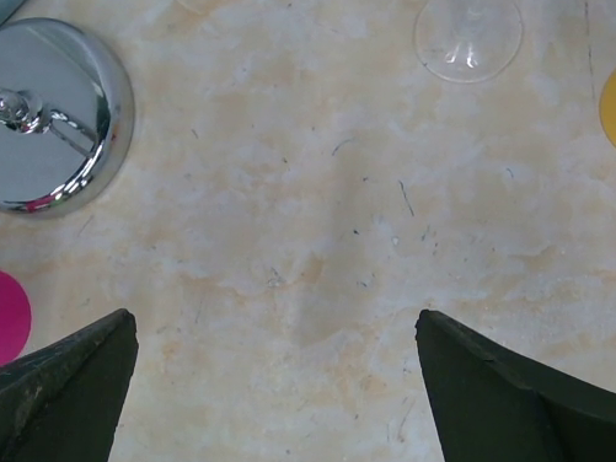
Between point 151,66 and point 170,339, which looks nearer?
point 170,339

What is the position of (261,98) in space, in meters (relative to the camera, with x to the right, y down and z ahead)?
(-0.033, -0.091, 0.337)

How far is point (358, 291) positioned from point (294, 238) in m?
0.055

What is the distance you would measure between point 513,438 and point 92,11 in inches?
15.58

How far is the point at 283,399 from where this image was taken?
31.1cm

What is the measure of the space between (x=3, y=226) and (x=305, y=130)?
23.7cm

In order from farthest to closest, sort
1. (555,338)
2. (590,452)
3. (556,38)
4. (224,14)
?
(224,14) > (556,38) > (555,338) > (590,452)

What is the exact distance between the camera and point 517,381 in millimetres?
90

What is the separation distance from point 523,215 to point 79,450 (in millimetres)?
281

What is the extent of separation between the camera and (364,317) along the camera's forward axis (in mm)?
310

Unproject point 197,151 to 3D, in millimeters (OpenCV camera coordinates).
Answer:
(-78, -55, 338)

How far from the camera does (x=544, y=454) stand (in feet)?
0.258

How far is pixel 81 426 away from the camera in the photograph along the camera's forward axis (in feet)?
0.342

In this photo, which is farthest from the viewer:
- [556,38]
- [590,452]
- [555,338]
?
[556,38]

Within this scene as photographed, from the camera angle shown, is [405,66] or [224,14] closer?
[405,66]

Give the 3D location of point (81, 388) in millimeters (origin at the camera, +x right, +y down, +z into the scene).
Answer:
(-51, 35, 104)

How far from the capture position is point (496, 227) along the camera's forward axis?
1.006ft

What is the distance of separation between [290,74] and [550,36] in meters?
0.169

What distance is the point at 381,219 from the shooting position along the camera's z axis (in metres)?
0.316

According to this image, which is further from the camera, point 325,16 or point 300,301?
point 325,16

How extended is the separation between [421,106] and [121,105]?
205mm

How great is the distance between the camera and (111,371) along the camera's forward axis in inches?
4.83

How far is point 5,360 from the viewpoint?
1.112ft
